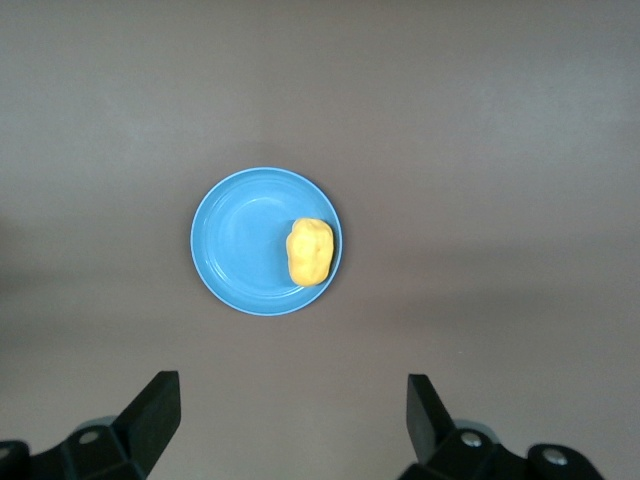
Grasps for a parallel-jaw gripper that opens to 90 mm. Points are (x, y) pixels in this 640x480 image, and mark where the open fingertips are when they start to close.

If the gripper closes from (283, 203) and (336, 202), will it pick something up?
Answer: No

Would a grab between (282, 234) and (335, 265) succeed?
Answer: Yes

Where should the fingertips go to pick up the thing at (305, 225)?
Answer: [[280, 250], [339, 250]]

